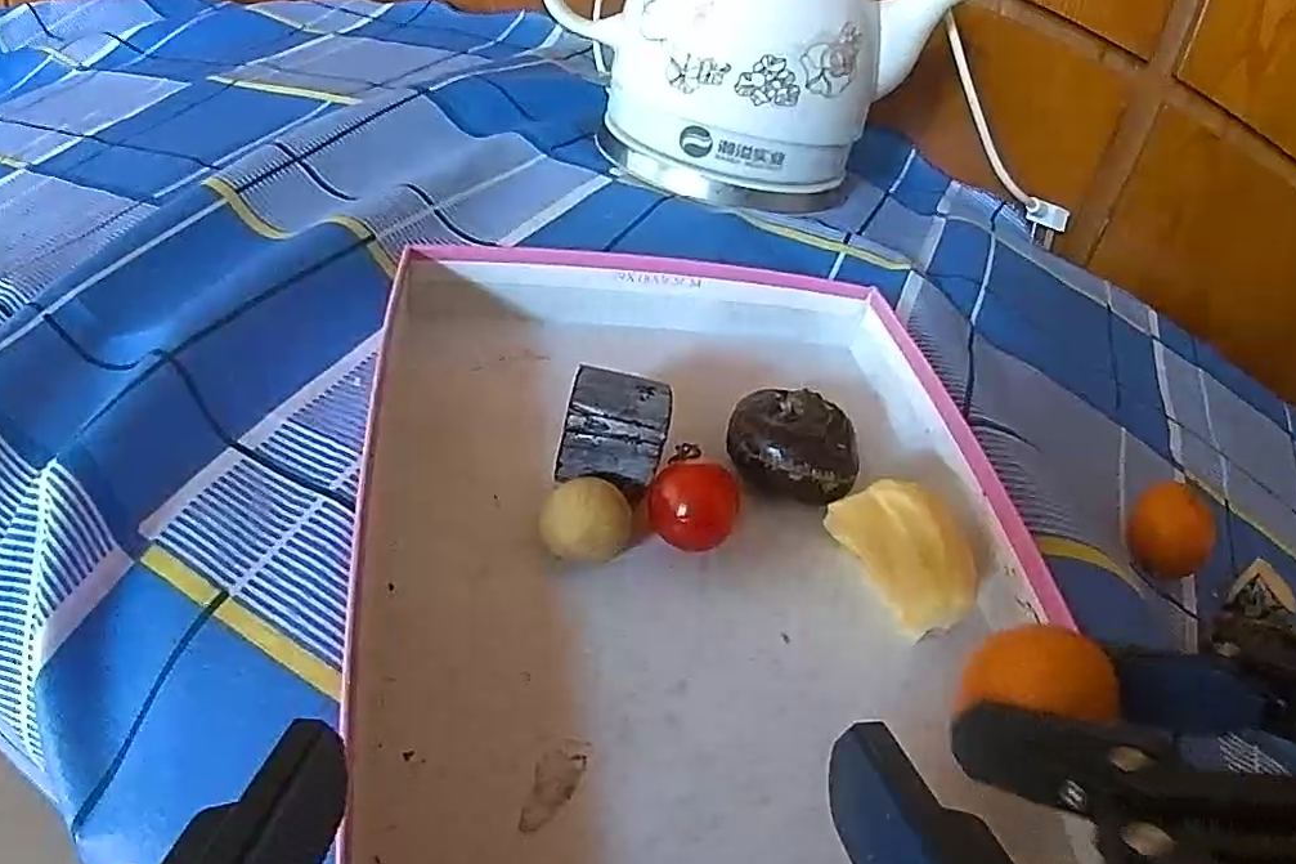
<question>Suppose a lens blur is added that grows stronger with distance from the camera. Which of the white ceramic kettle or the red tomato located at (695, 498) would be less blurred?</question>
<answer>the red tomato</answer>
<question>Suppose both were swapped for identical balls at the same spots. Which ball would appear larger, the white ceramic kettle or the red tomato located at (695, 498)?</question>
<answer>the red tomato</answer>
